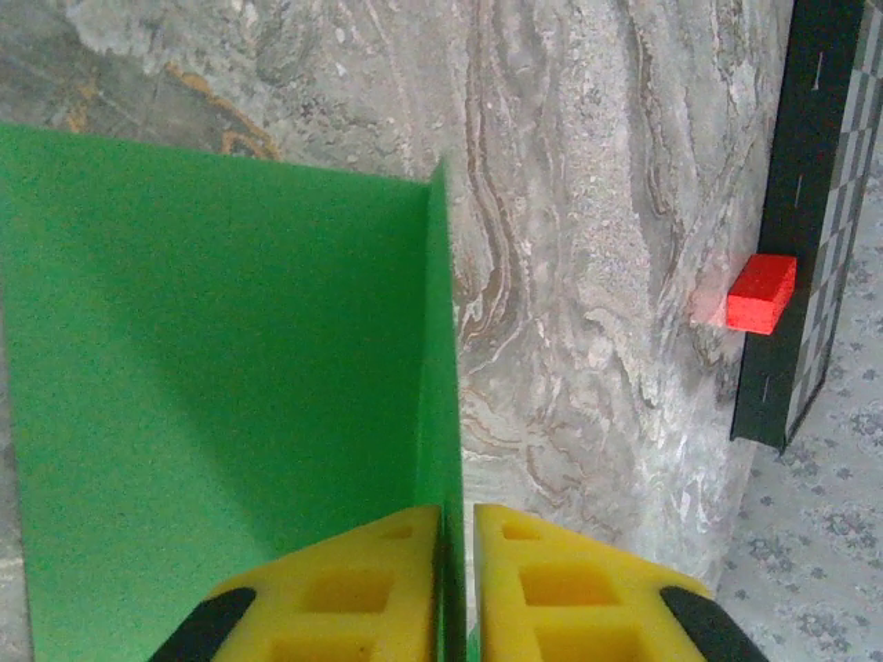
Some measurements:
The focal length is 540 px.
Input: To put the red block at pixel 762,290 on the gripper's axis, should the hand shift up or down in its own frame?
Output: down
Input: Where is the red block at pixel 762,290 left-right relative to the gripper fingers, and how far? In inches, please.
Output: right 8.5 inches
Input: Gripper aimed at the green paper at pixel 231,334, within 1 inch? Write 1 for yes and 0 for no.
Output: 0
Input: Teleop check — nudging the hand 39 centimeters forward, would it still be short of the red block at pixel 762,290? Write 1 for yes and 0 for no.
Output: 0
